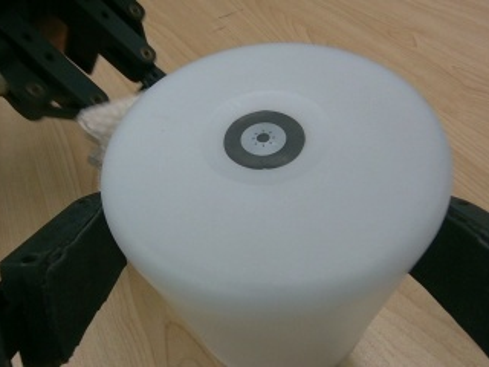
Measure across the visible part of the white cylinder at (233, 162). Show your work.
Physical size ≈ 6.9 cm
Edge pixels: (142, 95), (398, 284)
Apparent size = √((398 - 142)² + (284 - 95)²) = 318 px
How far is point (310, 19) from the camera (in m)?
0.334
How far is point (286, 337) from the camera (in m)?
0.065
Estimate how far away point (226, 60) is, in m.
0.086
